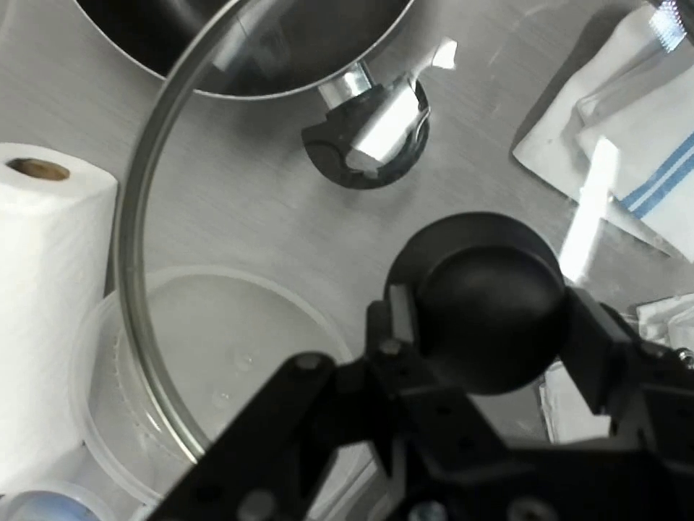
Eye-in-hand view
From the camera, how far is the spot at (x=340, y=222) in centimeters? Answer: roughly 46.0 cm
Who's closer to the camera, the spot at (x=171, y=260) or the spot at (x=622, y=87)? Answer: the spot at (x=622, y=87)
Along the camera's optical axis, how much farther is the spot at (x=163, y=256) than the spot at (x=447, y=412) in centimeters? Answer: roughly 40.1 cm
What's the camera depth reading for the spot at (x=495, y=321) in centimeters? Answer: roughly 15.0 cm
How far is the spot at (x=84, y=56) from me, looking through this camera in centimeters? Answer: roughly 44.8 cm
What is the direct line distance between the spot at (x=163, y=256) and the spot at (x=84, y=56) in centimeters? Answer: roughly 17.4 cm
